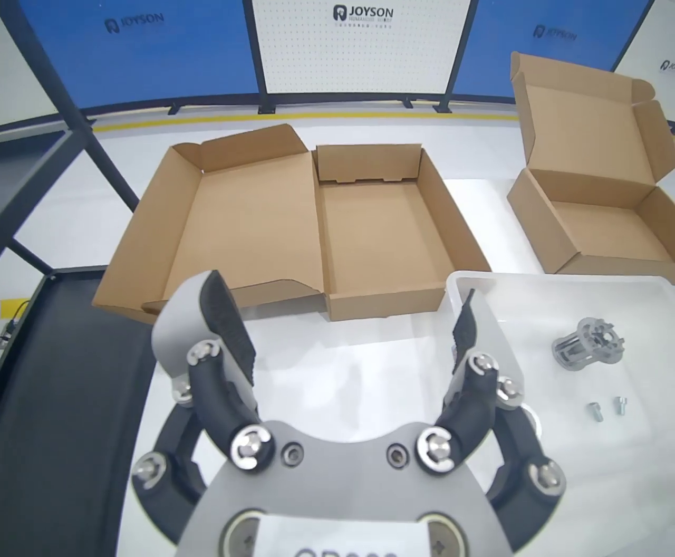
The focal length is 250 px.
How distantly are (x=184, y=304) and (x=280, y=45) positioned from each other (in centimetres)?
195.4

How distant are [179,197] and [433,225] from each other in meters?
0.416

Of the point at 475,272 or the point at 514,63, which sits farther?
the point at 514,63

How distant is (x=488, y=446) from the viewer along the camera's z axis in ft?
0.847

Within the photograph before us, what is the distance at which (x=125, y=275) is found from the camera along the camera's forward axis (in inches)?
11.10

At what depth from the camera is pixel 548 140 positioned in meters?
0.442

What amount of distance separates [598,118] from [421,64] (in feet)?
5.228

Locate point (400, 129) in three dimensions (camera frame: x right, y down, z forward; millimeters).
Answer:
(425, -974, 1607)

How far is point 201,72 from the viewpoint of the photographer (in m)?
1.478

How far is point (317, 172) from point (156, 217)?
27.8 centimetres

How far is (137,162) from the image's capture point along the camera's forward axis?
1364 mm

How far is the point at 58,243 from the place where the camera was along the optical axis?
41.91 inches

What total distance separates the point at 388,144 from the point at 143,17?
1.794 metres

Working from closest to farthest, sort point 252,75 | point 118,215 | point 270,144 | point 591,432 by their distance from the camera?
point 591,432 → point 270,144 → point 118,215 → point 252,75

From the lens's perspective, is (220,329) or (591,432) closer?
(220,329)

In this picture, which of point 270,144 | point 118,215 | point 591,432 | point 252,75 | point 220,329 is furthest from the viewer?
point 252,75

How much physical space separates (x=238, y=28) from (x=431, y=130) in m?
1.295

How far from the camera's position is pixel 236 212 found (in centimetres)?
37.7

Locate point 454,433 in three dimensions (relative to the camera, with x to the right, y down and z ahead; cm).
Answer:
(3.1, 4.0, 6.4)

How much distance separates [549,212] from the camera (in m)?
0.379

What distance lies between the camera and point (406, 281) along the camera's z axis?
37.2 cm

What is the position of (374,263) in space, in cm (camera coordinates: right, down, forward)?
(6.1, -2.5, 38.8)

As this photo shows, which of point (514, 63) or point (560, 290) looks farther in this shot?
point (514, 63)
